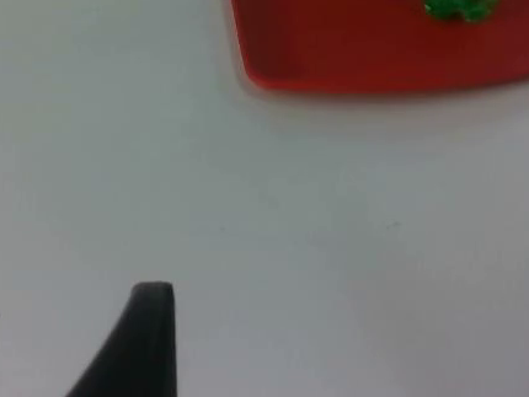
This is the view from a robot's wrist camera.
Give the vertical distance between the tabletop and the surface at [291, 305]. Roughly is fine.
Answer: 0 cm
